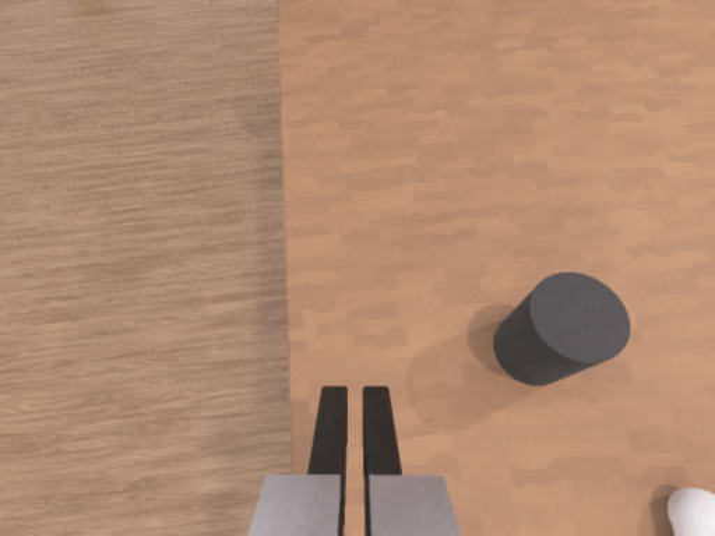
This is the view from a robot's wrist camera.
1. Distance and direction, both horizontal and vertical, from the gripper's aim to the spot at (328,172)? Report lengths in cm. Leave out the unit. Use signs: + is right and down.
(-3, -11)
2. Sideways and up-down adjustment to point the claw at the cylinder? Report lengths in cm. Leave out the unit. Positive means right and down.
(12, -2)
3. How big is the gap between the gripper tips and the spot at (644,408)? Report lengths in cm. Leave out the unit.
22
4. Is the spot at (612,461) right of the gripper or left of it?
right
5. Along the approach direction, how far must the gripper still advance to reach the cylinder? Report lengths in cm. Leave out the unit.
4
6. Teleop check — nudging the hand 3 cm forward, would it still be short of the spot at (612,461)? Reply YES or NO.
YES
